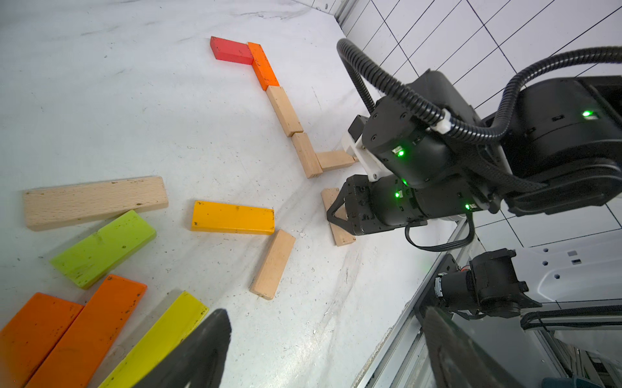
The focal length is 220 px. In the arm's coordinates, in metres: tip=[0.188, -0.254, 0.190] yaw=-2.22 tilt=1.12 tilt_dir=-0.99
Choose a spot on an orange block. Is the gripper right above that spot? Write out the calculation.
Orange block: pixel (264, 65)
Going straight down, the gripper lands at: (221, 328)
Offset right in the picture ≈ -0.019 m (measured parallel to the ground, though from here the point appears right of the landing spot)
Offset up in the picture ≈ 0.375 m
Picture right, in the arm's axes = (cos(yaw), sin(yaw)) = (cos(-2.22), sin(-2.22)) = (-0.605, -0.797)
Picture up, in the arm's axes = (-sin(yaw), cos(yaw)) = (0.797, -0.605)
Move = offset right * picture right + offset up * picture up = -0.019 * (-0.605, -0.797) + 0.375 * (0.797, -0.605) = (0.310, -0.212) m
Goal = tip + move = (0.188, -0.254) + (0.310, -0.212) = (0.498, -0.466) m
Distance to move = sqrt(0.310^2 + (-0.212)^2) = 0.376 m
Lined up (within 0.02 m)? 0.376 >= 0.02, so no
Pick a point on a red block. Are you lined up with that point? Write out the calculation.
Red block: pixel (231, 50)
Going straight down, the gripper lands at: (221, 328)
Offset right in the picture ≈ -0.073 m (measured parallel to the ground, though from here the point appears right of the landing spot)
Offset up in the picture ≈ 0.364 m
Picture right, in the arm's axes = (cos(yaw), sin(yaw)) = (cos(-2.22), sin(-2.22)) = (-0.605, -0.797)
Picture up, in the arm's axes = (-sin(yaw), cos(yaw)) = (0.797, -0.605)
Move = offset right * picture right + offset up * picture up = -0.073 * (-0.605, -0.797) + 0.364 * (0.797, -0.605) = (0.334, -0.162) m
Goal = tip + move = (0.188, -0.254) + (0.334, -0.162) = (0.522, -0.416) m
Distance to move = sqrt(0.334^2 + (-0.162)^2) = 0.371 m
Lined up (within 0.02 m)? 0.371 >= 0.02, so no
